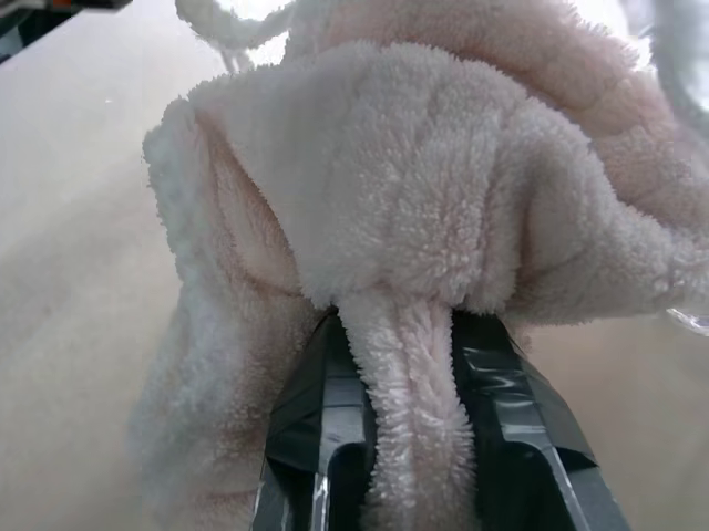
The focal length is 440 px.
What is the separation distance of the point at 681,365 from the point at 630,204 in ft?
0.249

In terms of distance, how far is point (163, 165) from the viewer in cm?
8.6

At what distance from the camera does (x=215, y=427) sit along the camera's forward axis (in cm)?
7.8

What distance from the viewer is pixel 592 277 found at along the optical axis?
64 millimetres

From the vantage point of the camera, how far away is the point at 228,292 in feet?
0.273

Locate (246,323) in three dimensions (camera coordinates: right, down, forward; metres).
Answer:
(-0.019, 0.011, 0.081)

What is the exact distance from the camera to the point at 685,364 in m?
0.119

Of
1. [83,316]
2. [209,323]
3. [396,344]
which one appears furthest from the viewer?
[83,316]

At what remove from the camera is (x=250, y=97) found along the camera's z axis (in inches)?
3.10

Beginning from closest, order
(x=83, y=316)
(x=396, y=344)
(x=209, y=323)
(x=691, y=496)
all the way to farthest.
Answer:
(x=396, y=344), (x=209, y=323), (x=691, y=496), (x=83, y=316)

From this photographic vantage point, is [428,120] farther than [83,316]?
No

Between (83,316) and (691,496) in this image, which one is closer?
(691,496)

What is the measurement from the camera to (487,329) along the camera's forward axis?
2.60 inches

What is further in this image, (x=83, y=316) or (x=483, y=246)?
(x=83, y=316)

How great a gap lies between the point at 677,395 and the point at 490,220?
0.319 feet

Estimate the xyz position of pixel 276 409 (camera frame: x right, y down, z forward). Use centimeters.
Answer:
(-1.0, 2.0, 6.2)

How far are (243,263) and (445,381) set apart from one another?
1.75 inches

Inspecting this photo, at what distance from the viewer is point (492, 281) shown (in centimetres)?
6.4

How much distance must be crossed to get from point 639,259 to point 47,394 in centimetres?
22.5

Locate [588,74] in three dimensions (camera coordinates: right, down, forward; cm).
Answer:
(3.8, -3.1, 6.9)

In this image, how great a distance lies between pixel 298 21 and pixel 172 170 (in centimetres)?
3.8

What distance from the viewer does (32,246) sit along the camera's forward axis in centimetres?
25.1

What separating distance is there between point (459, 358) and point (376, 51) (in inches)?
1.86
